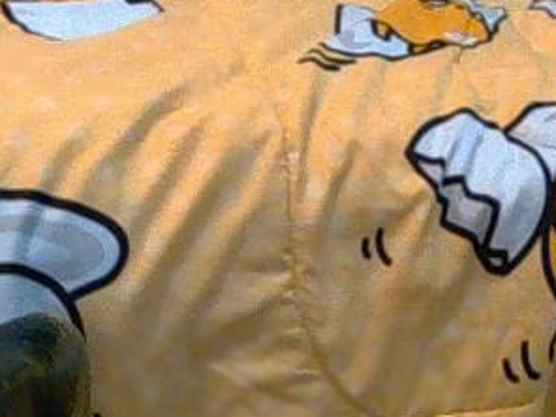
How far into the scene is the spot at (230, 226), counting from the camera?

410 mm.

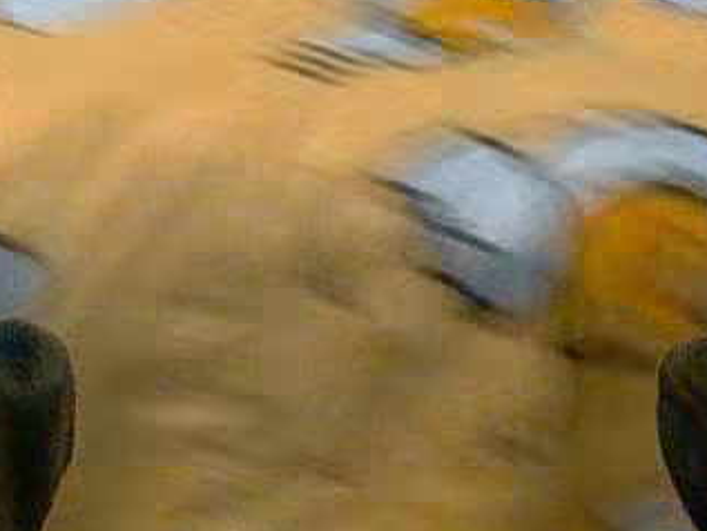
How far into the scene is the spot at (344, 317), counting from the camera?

497 mm.

